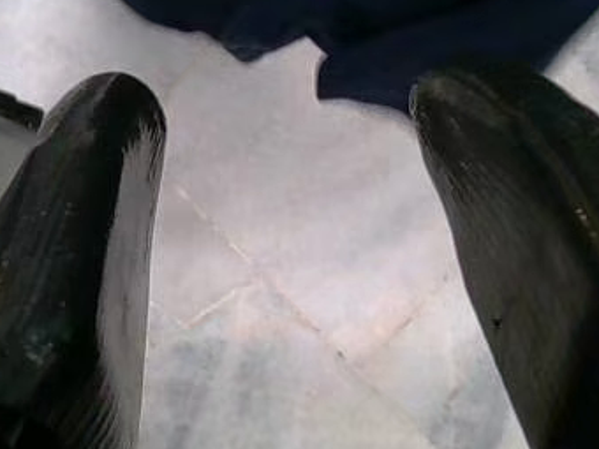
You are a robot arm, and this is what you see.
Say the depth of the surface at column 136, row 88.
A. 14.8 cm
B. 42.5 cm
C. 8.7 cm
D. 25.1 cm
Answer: C
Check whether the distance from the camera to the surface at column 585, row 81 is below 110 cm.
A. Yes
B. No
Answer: A
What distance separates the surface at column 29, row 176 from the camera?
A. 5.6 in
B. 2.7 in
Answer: B
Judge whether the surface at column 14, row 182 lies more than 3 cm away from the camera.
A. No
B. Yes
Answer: B
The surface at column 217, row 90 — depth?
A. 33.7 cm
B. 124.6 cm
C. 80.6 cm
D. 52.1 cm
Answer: C
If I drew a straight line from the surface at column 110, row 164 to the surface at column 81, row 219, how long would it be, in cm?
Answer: 0.9 cm
